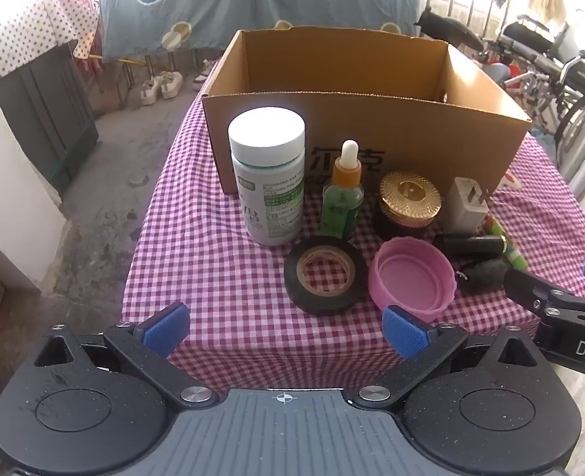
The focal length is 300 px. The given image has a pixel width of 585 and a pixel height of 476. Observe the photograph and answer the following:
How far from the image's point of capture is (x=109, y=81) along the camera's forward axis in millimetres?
1342

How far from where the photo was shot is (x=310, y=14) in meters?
1.20

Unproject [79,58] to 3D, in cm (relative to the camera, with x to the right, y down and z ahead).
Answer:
(-84.8, -71.9, 82.4)

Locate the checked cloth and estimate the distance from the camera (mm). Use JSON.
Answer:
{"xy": [213, 252], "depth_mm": 246}

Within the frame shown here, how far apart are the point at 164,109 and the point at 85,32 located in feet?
1.84

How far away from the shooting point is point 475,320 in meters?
0.20

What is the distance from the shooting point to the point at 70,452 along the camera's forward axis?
0.03m

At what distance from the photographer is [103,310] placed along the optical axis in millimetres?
679

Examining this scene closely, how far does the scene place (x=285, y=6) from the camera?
1158 millimetres

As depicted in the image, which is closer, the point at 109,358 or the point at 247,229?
the point at 109,358

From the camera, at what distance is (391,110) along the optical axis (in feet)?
0.69

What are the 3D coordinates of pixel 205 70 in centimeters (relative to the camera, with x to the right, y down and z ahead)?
(-44.7, -86.3, 134.4)

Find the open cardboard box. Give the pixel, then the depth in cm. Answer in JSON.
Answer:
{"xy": [365, 144], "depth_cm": 23.9}

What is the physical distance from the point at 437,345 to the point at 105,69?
1.92 m

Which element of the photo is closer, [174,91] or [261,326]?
[261,326]

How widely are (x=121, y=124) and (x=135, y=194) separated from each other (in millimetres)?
559

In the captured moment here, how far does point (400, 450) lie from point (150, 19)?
1.74m

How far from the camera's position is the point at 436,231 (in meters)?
0.26

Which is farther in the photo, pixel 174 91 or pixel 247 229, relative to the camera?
pixel 174 91
